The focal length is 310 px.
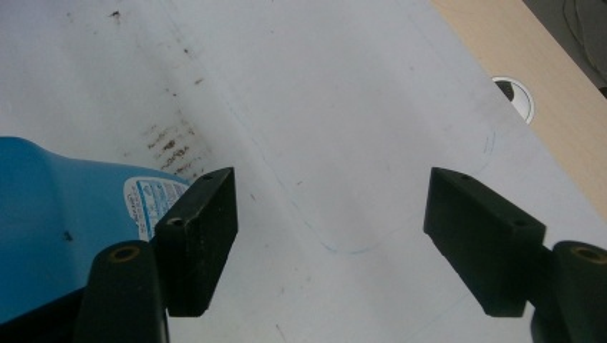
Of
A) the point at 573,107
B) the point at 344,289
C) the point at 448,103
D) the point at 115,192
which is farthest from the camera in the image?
the point at 573,107

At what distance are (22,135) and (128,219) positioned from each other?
0.737 feet

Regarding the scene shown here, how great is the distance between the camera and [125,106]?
268mm

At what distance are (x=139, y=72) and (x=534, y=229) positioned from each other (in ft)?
0.984

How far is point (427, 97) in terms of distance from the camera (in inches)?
10.54

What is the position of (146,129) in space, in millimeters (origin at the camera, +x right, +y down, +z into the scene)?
(-133, -36, 264)

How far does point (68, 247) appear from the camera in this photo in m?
0.098

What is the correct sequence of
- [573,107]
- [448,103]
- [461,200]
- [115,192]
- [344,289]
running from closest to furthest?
[461,200], [115,192], [344,289], [448,103], [573,107]

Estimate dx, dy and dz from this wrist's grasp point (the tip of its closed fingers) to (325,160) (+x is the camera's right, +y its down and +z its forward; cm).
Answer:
(1.0, -1.5, 14.7)

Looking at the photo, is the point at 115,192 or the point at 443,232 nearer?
the point at 443,232

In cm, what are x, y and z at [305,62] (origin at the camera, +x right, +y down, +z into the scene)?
(0.2, -9.6, 27.3)

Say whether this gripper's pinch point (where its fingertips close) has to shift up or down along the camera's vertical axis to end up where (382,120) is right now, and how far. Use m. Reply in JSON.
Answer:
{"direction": "up", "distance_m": 0.049}

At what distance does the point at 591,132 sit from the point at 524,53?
94 mm

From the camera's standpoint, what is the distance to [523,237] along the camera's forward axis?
0.221 feet

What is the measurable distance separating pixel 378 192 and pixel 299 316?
11.6cm

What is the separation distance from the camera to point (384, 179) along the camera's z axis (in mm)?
257

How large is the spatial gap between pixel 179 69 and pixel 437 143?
0.760 ft

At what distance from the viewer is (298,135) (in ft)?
0.863

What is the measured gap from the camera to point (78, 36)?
27.8 cm

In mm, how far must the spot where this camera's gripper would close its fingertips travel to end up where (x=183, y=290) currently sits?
59

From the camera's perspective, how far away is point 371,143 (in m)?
0.262

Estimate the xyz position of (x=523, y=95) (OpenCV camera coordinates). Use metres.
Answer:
(0.205, -0.071, 0.288)

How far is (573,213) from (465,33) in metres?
0.183

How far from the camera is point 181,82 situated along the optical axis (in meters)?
0.271

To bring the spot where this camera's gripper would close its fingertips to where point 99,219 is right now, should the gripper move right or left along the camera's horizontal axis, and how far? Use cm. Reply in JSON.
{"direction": "left", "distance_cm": 8.1}

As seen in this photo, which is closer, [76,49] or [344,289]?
[344,289]

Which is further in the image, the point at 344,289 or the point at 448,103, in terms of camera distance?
the point at 448,103
